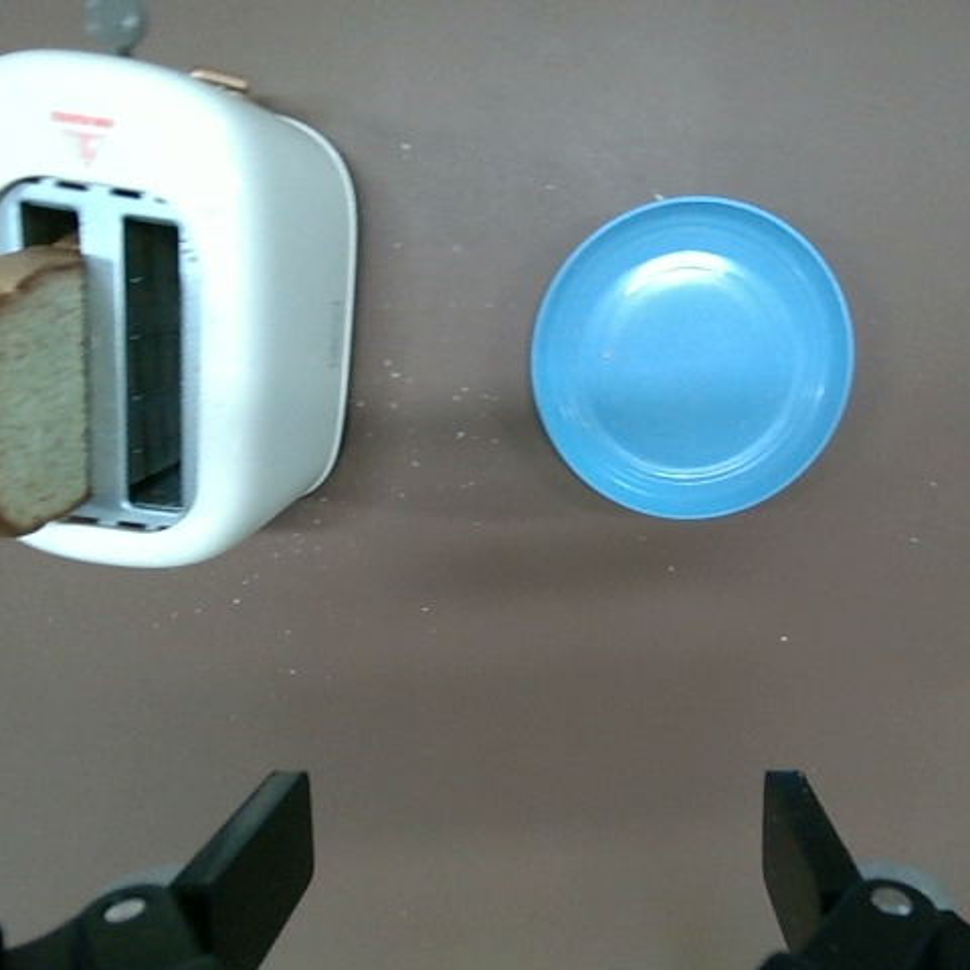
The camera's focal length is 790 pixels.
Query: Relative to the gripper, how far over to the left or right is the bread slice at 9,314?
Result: Left by 20.3 cm.
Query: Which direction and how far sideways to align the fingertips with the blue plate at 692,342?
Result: Right by 7.5 cm.
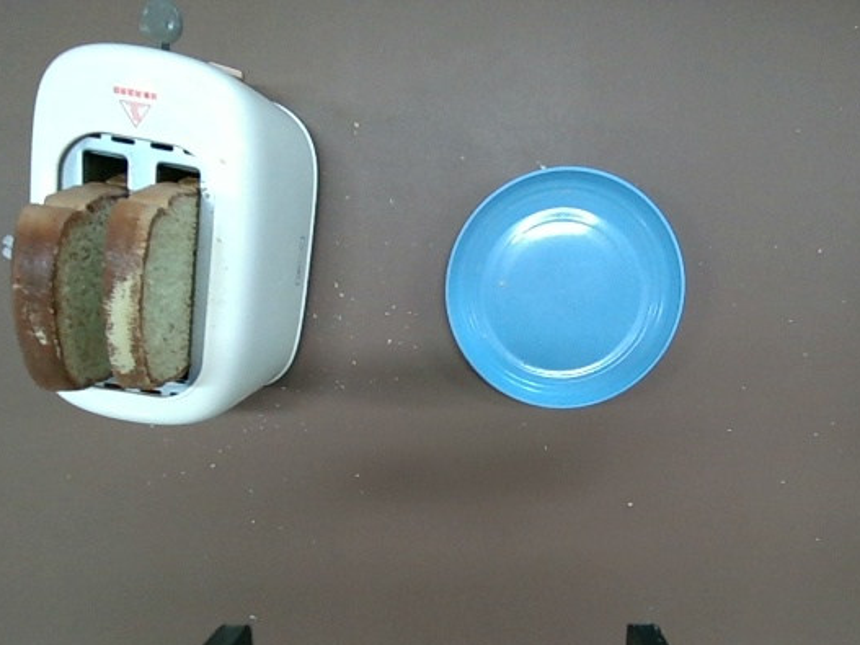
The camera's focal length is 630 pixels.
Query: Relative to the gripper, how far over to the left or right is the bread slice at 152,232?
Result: Left by 15.3 cm.
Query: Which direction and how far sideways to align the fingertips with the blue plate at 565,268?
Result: Right by 8.0 cm.
